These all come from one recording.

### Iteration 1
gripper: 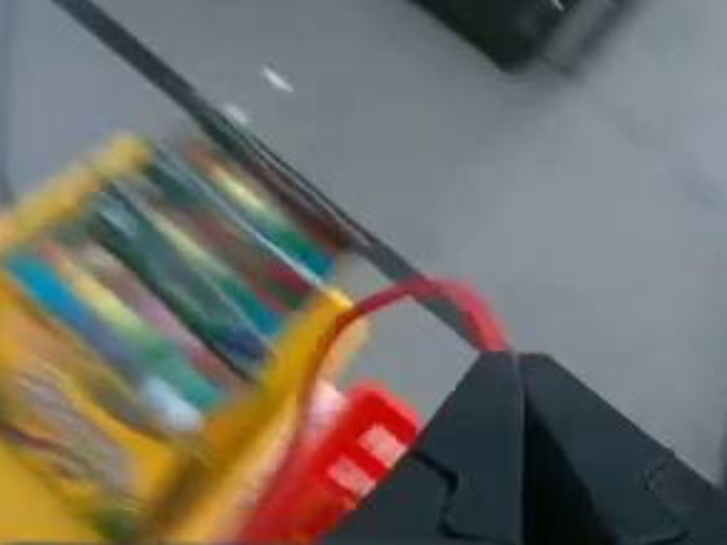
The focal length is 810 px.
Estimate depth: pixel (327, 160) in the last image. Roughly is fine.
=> 183 cm, roughly.
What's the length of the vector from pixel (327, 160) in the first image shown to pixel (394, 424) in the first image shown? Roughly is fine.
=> I get 155 cm.

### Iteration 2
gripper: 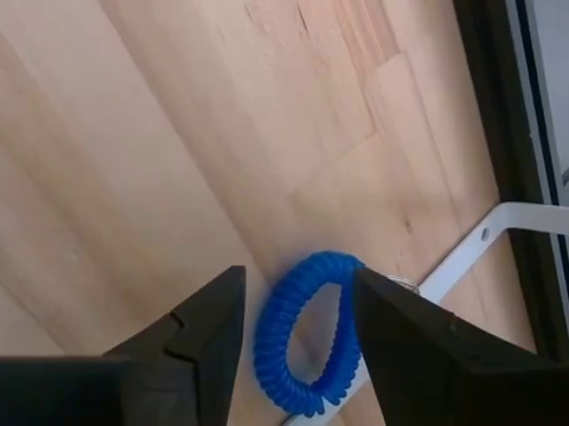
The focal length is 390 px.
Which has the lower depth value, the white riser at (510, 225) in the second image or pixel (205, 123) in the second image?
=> Pixel (205, 123) in the second image, by the look of it.

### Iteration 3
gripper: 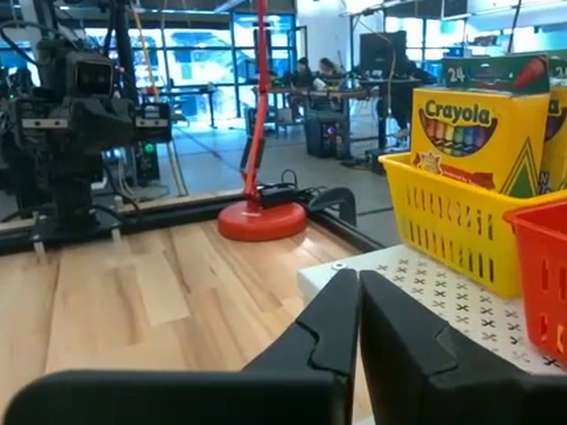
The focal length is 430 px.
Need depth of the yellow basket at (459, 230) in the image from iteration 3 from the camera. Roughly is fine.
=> About 22 cm.
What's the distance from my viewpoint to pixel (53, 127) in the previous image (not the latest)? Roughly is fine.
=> About 9 cm.
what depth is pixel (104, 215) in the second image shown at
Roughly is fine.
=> The camera is 10 cm from pixel (104, 215) in the second image shown.
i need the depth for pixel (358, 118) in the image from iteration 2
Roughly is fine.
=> Roughly 14 cm.
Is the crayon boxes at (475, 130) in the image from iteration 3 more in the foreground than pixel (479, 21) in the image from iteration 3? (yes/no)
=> yes
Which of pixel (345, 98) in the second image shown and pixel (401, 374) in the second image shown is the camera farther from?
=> Pixel (345, 98) in the second image shown is further away.
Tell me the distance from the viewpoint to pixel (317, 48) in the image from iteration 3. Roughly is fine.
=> 504 cm, roughly.
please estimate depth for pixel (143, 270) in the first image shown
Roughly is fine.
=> Close to 23 cm.
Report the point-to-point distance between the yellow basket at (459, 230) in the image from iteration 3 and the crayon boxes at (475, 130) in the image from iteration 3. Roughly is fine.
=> Straight line: 5 cm.
